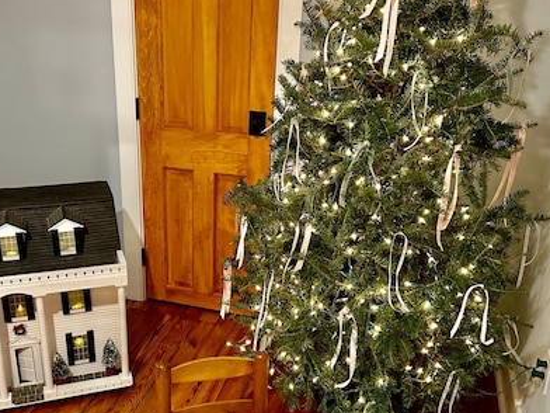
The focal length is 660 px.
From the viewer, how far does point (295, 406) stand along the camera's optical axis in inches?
100

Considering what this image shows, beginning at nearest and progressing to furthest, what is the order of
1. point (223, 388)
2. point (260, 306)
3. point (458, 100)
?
point (458, 100) → point (260, 306) → point (223, 388)

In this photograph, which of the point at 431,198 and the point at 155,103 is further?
the point at 155,103

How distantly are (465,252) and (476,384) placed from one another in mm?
1127

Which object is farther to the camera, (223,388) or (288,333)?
(223,388)

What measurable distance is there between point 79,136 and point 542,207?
7.51ft

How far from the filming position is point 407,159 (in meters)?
2.09

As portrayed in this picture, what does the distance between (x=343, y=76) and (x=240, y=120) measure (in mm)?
1192

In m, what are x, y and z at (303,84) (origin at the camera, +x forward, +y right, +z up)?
(2.31, 0.10, 0.42)

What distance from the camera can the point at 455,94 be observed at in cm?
212

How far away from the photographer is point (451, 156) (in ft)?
6.84

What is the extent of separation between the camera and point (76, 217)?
2.76 meters

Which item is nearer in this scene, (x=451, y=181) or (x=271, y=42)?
(x=451, y=181)

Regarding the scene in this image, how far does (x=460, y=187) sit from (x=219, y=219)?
1.56m

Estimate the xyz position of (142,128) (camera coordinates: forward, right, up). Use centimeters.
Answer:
(342, -69, 41)

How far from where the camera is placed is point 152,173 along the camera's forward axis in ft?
11.4

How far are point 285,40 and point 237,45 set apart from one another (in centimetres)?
24

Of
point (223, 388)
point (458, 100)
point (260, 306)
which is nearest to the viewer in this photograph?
point (458, 100)

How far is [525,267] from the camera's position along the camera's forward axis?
283 cm

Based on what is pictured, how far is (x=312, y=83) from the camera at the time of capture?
227 centimetres

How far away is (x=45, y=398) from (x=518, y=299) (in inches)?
83.0

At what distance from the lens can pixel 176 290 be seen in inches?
145

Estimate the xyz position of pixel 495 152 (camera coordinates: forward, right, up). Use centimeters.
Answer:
(226, 73, 18)
